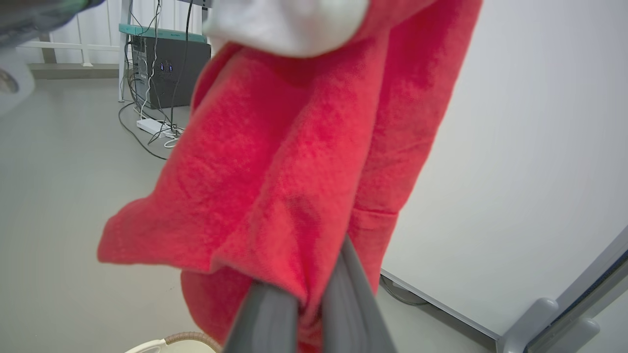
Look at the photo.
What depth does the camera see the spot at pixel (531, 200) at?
roughly 0.465 meters
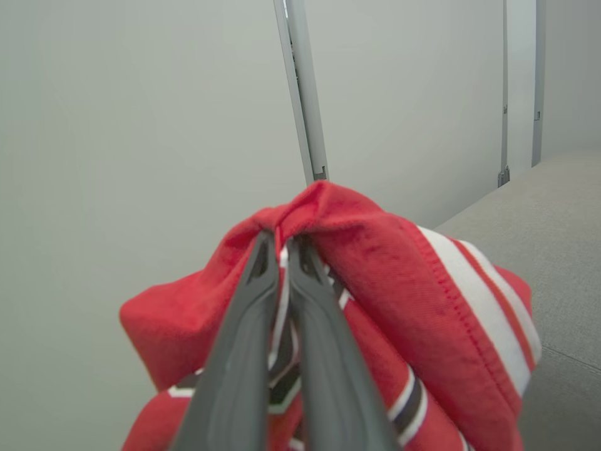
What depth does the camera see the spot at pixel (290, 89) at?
roughly 0.672 meters
